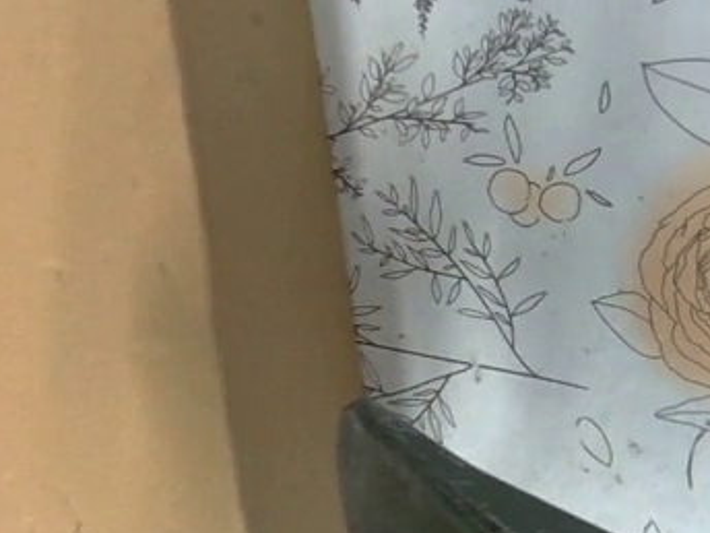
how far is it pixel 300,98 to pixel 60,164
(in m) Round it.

The estimated distance from pixel 60,164 to pixel 300,98 is 0.06 meters.

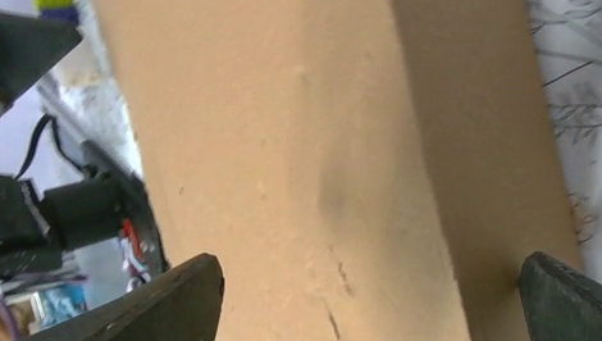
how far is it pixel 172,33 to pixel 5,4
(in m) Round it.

The estimated distance from pixel 5,4 to pixel 172,33 is 0.61 meters.

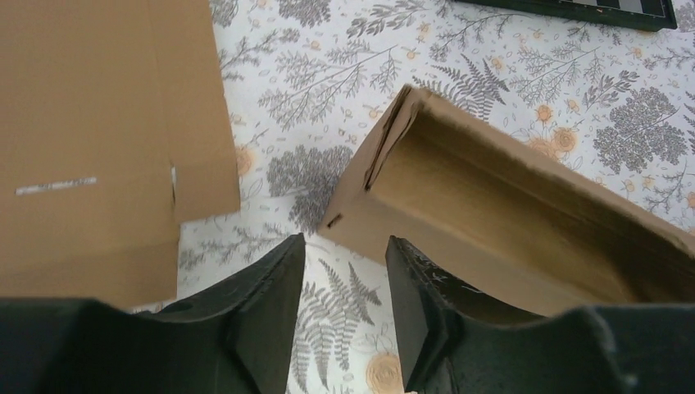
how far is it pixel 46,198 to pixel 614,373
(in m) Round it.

The estimated distance from pixel 614,373 to pixel 46,198 is 0.38 meters.

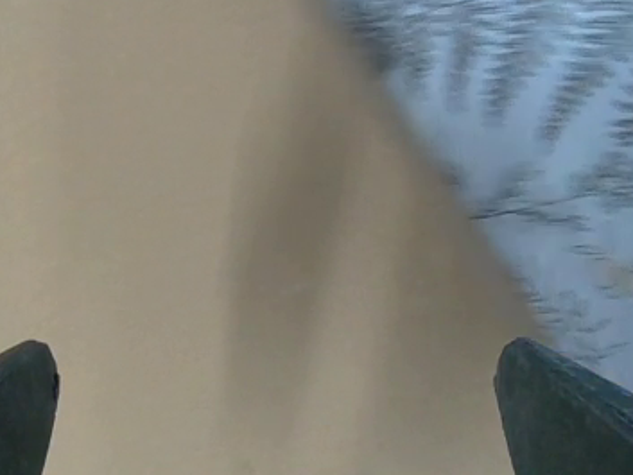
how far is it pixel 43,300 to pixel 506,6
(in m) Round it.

The estimated distance from pixel 506,6 to pixel 43,300 is 0.17 meters.

